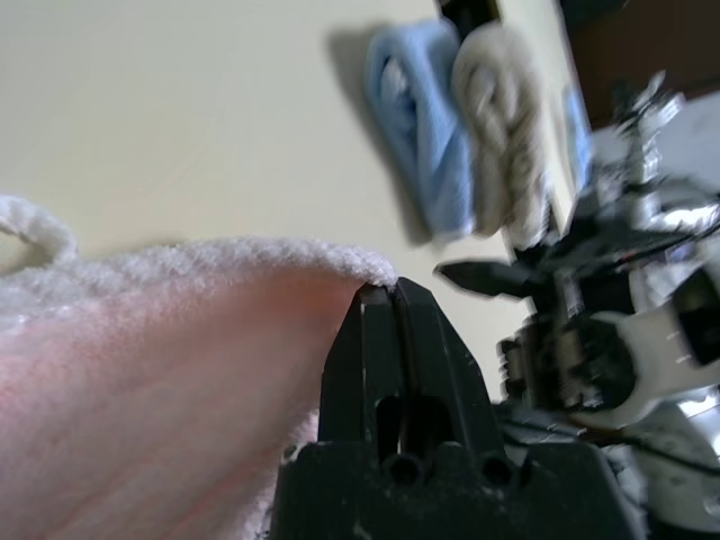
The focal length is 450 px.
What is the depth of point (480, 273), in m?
0.23
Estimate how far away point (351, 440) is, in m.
0.07
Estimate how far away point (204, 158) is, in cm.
19.6
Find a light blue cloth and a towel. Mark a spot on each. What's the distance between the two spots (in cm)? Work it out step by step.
Light blue cloth: at (411, 59), depth ≈ 29.7 cm
Towel: at (496, 81), depth ≈ 31.9 cm
Gap in the image plane ≈ 6.5 cm
Depth gap = 31.9 - 29.7 = 2.2 cm
Total distance = sqrt(gap in the image plane^2 + depth gap^2) = sqrt(6.5^2 + 2.2^2) = 6.9 cm
